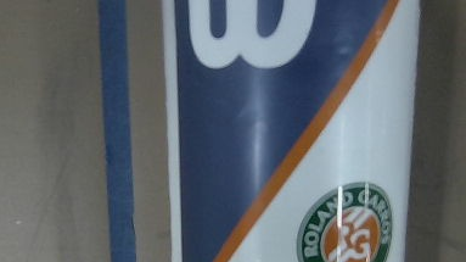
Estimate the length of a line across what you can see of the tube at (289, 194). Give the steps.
Physical size ≈ 6.6 cm
Endpoints: (170, 194), (406, 194)
Apparent size = 406 - 170 = 236 px
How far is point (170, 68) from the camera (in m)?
0.155
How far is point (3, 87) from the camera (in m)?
0.207
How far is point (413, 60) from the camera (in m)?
0.148
